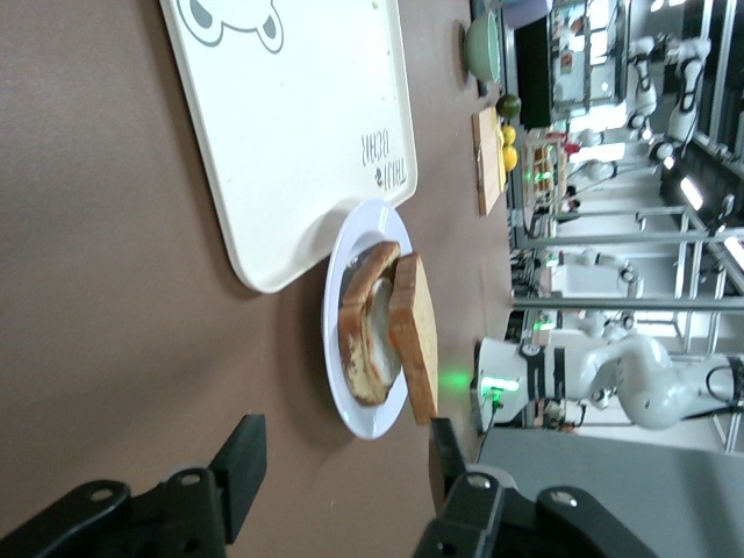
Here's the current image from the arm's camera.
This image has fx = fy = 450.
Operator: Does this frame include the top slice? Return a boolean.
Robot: true
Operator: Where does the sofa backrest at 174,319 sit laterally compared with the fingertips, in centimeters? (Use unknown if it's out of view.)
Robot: unknown
